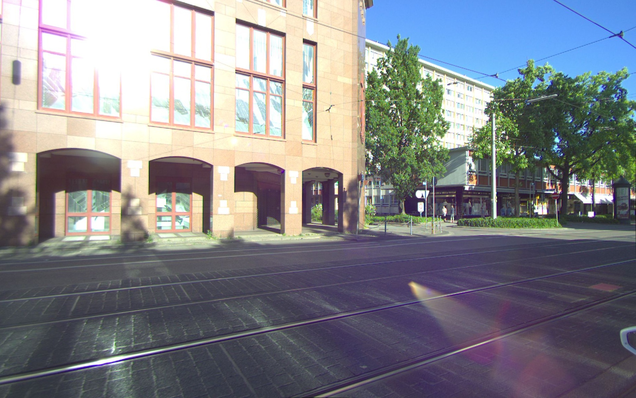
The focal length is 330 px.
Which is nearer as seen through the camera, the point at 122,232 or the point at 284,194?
the point at 122,232

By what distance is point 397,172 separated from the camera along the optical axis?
120ft

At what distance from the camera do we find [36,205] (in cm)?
1447

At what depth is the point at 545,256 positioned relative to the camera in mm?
8732

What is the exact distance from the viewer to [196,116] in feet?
50.1

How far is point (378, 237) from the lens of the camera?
15614 millimetres

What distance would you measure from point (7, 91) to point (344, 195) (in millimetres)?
15095

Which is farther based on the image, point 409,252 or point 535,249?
point 535,249

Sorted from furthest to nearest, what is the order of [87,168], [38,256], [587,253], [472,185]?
[472,185] > [87,168] > [587,253] > [38,256]

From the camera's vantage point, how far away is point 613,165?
44.7 meters

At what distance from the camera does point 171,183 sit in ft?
57.4

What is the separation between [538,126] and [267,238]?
31.4m

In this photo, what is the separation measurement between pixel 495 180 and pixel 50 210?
4217 cm

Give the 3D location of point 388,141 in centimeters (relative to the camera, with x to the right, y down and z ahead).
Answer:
(733, -626, 3522)

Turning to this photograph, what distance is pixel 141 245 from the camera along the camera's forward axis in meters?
11.8

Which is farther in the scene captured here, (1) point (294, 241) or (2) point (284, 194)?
(2) point (284, 194)

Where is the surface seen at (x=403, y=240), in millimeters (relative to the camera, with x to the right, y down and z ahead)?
(3550, 1623, 13946)

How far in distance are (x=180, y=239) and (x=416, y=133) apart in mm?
29922

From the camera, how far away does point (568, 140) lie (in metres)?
34.9

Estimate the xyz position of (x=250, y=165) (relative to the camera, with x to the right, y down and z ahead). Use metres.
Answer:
(-4.15, -2.04, 19.35)

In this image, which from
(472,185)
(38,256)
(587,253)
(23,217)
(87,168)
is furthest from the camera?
(472,185)

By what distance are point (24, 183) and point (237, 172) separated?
9.31 m

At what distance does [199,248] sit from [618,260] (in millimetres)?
11907
